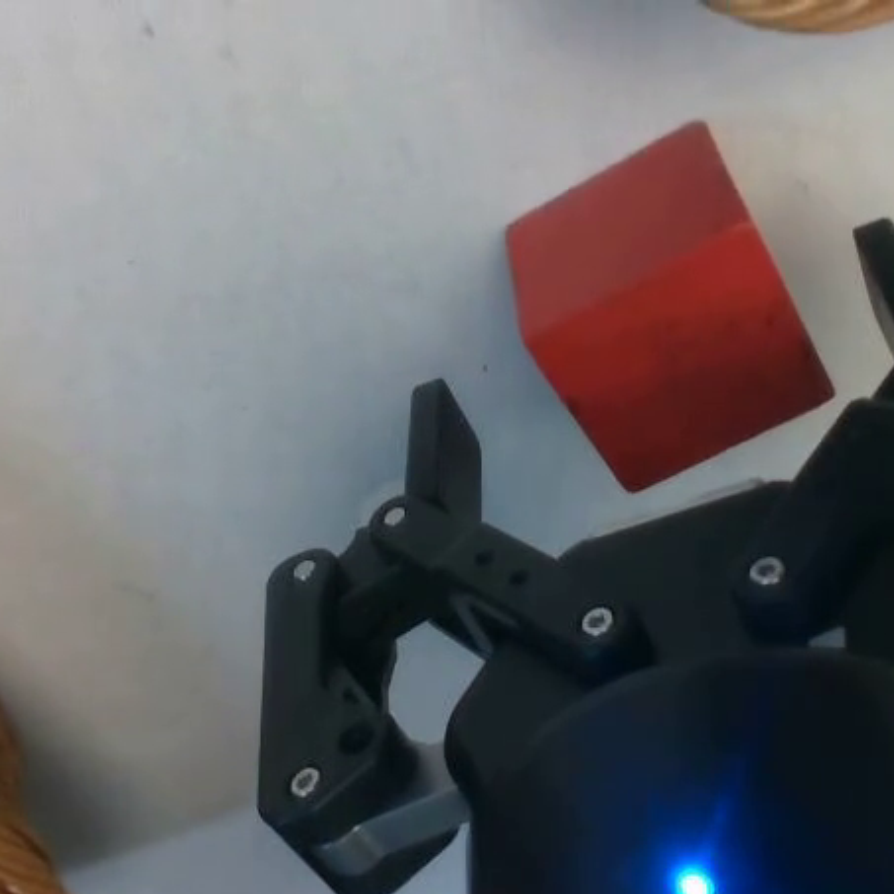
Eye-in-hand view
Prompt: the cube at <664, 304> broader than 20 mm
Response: Yes.

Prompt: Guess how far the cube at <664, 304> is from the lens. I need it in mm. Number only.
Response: 232

